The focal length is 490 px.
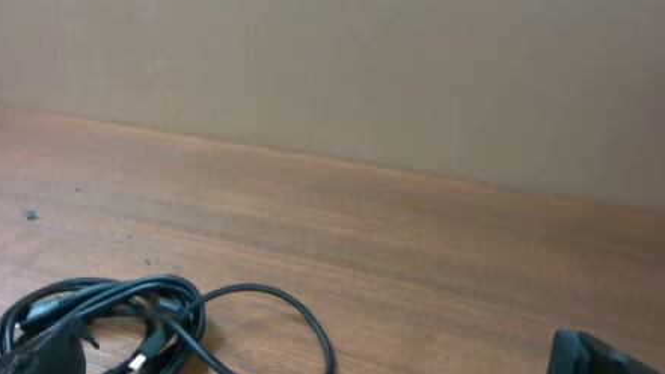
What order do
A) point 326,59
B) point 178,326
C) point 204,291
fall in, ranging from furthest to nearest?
point 326,59, point 204,291, point 178,326

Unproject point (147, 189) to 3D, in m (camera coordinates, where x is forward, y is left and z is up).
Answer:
(0.554, 0.212, -0.002)

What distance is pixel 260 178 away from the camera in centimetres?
59.4

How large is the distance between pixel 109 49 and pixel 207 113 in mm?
172

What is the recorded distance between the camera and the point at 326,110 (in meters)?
0.640

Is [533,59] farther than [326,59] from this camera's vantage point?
No

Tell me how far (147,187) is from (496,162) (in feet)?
1.374

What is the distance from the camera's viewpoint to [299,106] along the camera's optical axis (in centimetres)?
64.7

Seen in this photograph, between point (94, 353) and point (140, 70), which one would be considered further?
point (140, 70)

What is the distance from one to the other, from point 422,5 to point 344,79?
129 millimetres

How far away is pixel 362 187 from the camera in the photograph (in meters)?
0.588

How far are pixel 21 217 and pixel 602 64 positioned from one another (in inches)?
24.67

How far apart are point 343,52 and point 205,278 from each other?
1.081 feet

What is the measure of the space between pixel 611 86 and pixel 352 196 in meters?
0.309

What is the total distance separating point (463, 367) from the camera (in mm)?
346

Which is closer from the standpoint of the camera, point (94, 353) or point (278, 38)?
point (94, 353)

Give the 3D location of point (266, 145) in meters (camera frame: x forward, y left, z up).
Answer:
(0.685, 0.093, 0.059)

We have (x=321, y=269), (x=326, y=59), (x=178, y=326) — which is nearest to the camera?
(x=178, y=326)

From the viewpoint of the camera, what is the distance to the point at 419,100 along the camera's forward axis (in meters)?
0.599

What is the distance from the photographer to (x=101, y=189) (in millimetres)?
547

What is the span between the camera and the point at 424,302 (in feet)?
1.329

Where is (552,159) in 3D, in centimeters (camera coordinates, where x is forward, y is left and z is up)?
(58.4, -26.1, 3.3)

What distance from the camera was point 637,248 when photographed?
0.499m
